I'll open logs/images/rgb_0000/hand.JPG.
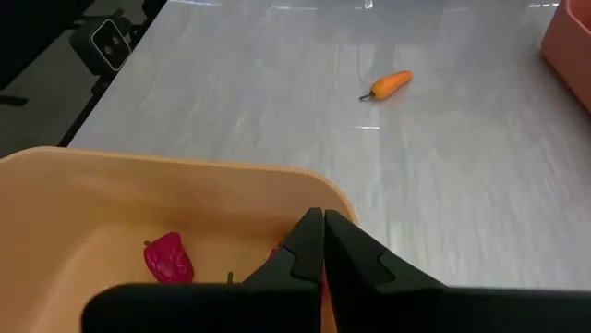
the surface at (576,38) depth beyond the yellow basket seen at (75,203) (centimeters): 6.8
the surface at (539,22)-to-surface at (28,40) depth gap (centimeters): 145.3
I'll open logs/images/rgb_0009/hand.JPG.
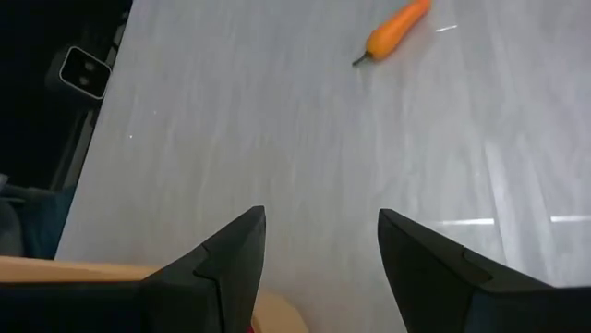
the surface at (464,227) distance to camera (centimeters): 15.3
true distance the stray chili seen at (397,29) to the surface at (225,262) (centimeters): 18.9
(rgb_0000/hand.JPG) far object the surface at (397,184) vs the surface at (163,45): surface at (163,45)
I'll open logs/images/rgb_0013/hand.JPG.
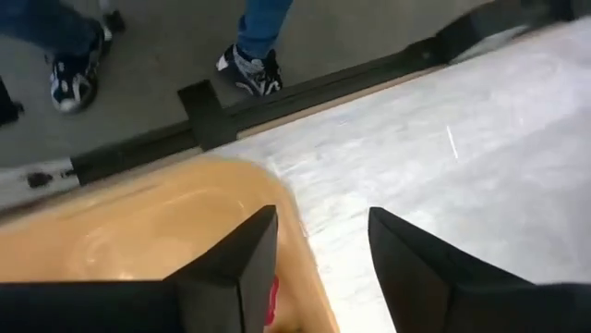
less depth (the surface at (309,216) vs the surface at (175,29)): surface at (309,216)
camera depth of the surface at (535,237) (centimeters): 27.7
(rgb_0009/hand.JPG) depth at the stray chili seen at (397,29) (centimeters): 19.4
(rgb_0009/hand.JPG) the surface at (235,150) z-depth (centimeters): 22.8
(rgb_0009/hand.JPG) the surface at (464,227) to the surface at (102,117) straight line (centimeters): 33.7
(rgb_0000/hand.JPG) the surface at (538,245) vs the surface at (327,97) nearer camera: surface at (538,245)
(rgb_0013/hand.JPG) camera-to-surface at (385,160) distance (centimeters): 23.7
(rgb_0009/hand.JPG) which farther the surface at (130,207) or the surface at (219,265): surface at (130,207)
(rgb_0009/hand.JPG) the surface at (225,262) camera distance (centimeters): 6.5
